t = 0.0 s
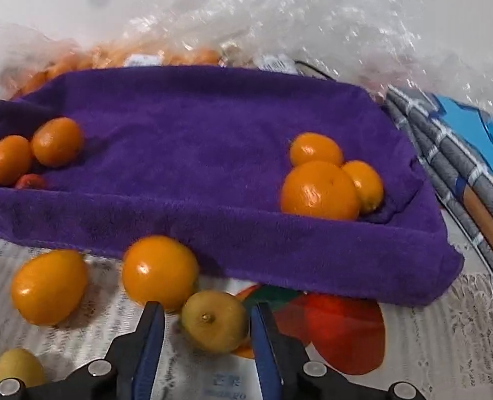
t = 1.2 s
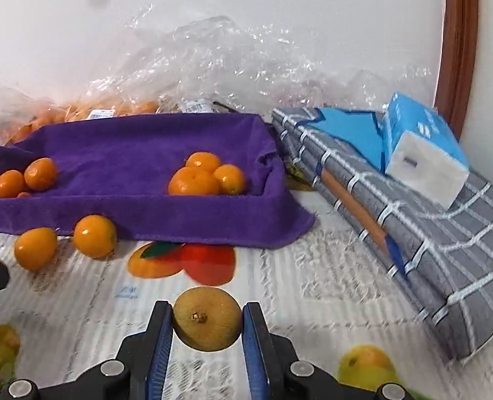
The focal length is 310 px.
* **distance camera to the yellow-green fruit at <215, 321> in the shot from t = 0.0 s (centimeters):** 10.4
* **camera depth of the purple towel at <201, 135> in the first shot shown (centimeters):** 24.1
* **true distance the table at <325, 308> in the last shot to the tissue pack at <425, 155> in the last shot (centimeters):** 18.8
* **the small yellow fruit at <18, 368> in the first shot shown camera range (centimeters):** 8.2
